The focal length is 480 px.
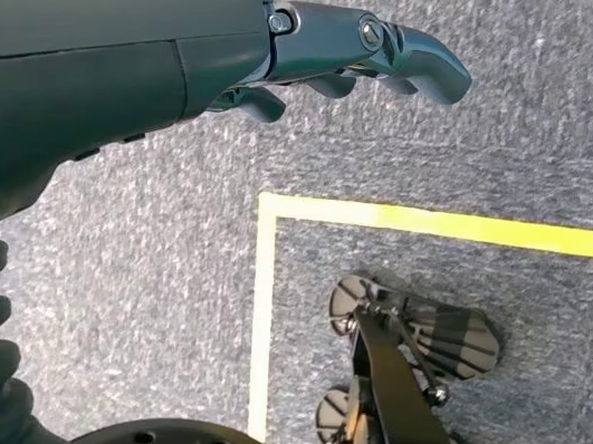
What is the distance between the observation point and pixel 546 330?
375 mm

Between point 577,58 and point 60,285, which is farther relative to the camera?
point 60,285

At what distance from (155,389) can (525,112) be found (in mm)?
478

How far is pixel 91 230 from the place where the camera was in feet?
1.943

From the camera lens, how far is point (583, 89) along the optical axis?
358mm

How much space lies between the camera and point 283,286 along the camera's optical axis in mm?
480

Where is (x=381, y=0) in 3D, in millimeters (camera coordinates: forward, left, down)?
(426, -77, -200)

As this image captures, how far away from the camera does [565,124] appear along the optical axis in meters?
0.364

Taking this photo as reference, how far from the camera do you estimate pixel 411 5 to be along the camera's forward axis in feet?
1.360

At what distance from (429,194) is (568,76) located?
0.145 m

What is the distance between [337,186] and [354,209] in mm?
27

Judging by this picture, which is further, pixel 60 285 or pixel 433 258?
pixel 60 285

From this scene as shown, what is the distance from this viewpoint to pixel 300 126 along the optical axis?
1.530 ft

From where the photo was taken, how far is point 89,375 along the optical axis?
1.973ft

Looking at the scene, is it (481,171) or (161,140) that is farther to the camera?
(161,140)

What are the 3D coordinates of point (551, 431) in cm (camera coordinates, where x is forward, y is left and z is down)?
(37.6, -20.8, 17.1)

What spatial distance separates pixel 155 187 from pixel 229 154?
102 mm

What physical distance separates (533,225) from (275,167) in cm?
24.3

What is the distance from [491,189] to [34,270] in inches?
22.13

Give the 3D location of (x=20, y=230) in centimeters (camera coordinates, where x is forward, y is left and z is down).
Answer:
(64.9, 35.6, 1.1)

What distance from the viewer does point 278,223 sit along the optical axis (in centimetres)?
48.1
